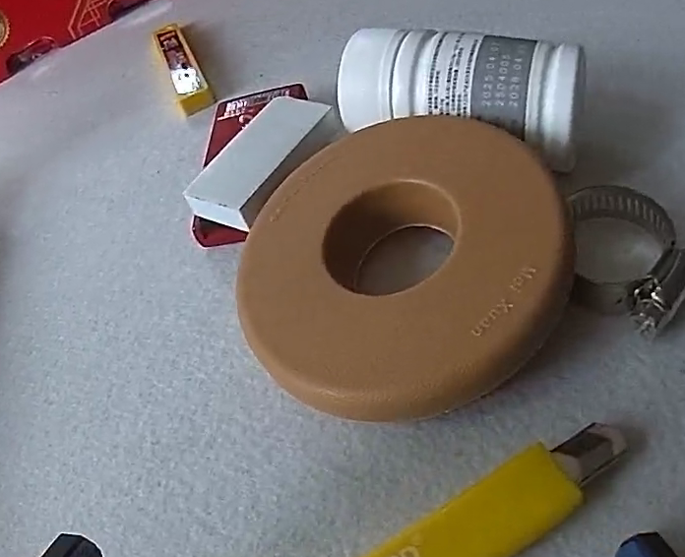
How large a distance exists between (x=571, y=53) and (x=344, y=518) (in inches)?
5.21

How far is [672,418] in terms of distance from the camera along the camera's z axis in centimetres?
11.9

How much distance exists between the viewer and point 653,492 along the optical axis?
4.33 inches

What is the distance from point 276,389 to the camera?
0.15m

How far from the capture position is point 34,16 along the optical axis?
328 millimetres

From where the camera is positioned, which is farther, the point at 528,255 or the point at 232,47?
the point at 232,47

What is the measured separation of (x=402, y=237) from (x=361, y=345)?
44 millimetres

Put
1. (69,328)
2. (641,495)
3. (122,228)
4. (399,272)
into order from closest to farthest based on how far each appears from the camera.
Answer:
(641,495)
(399,272)
(69,328)
(122,228)

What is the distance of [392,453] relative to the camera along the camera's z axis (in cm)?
13.0

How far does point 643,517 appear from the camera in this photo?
0.11 metres

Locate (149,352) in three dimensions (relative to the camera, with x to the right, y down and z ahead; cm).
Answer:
(-5.5, 2.0, 16.5)

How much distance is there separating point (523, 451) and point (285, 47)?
0.693 ft

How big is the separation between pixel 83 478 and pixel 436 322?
10.0 cm

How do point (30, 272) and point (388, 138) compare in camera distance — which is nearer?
point (388, 138)

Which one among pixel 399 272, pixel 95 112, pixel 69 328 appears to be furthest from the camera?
pixel 95 112

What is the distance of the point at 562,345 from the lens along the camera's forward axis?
138mm

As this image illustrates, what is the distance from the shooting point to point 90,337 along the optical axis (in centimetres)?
17.5

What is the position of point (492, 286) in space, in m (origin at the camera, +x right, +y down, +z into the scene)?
(0.031, 0.001, 0.124)

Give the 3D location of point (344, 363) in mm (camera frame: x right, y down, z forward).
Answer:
(0, 18, 127)

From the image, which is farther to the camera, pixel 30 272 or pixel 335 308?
pixel 30 272

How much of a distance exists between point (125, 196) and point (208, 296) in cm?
7.1

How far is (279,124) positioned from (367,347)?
8.8 centimetres

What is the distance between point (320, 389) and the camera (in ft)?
0.41
